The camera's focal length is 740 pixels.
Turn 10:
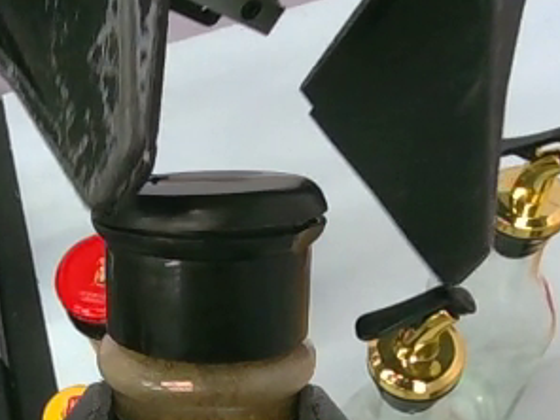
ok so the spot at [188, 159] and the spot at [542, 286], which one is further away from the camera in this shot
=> The spot at [188, 159], I'd say.
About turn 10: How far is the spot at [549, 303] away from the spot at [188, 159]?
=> The distance is about 0.405 metres.
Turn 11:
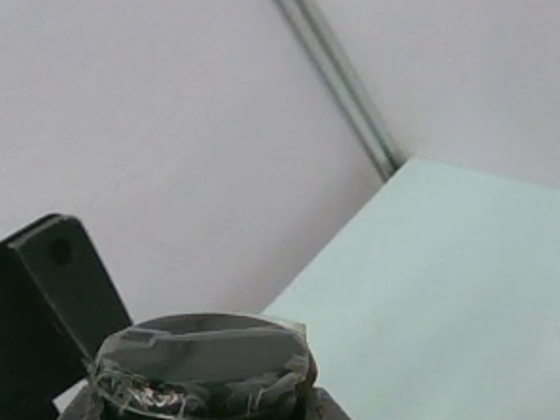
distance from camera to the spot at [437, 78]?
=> It's 0.796 metres away.
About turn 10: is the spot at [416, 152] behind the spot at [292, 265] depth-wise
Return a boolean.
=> True
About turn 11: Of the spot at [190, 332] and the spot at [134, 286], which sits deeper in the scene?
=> I'd go with the spot at [134, 286].
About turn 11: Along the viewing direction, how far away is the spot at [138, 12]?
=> I'd estimate 0.787 metres.
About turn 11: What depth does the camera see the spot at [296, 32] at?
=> It's roughly 0.883 metres from the lens.
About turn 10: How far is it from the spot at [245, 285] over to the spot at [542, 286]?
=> Just about 0.271 metres.
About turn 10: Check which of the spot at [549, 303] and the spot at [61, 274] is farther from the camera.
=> The more distant is the spot at [61, 274].
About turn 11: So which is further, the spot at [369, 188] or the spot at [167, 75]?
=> Looks like the spot at [369, 188].
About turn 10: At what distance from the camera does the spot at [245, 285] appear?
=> It's about 0.116 metres away.
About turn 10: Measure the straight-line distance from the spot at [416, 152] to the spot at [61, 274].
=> ~0.331 metres
